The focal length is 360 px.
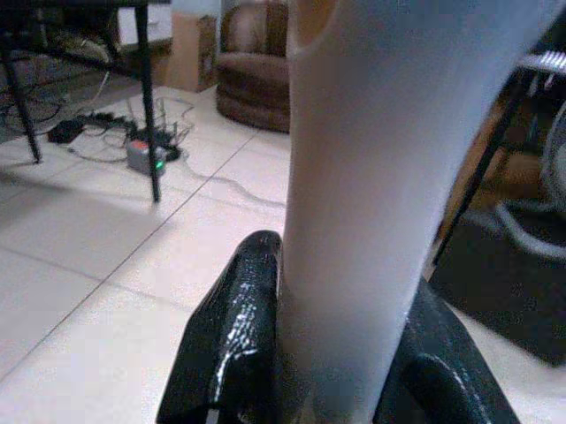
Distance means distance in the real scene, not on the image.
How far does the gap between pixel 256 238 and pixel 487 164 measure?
109.8 centimetres

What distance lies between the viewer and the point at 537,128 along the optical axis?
968 mm

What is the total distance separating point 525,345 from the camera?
936 millimetres

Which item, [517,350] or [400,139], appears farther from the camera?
[517,350]

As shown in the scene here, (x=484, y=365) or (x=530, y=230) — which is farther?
(x=530, y=230)

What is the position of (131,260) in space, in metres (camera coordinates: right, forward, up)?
(-0.428, 0.996, -0.136)

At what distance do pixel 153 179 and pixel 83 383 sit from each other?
0.66 meters

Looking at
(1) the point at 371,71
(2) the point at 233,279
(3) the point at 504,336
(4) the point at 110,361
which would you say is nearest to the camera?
(1) the point at 371,71

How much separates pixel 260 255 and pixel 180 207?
122.2 cm

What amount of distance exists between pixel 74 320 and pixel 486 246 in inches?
39.94

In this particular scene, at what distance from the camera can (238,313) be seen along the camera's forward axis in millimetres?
60

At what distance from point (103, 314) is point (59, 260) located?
23.4 centimetres

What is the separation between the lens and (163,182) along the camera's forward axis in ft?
4.46

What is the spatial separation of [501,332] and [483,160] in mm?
476

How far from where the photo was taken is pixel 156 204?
1230 mm

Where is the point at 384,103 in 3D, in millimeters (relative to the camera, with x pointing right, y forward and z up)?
(13, 47, 14)

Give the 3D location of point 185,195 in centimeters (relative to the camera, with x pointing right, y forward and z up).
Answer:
(-36.4, 130.6, 5.7)

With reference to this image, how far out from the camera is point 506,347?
3.114ft

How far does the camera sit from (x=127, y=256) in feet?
3.29

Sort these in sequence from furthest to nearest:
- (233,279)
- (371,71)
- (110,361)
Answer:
1. (110,361)
2. (233,279)
3. (371,71)

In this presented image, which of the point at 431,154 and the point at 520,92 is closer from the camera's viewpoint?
the point at 431,154

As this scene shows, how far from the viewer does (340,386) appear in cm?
5.7

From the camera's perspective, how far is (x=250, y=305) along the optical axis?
0.06m
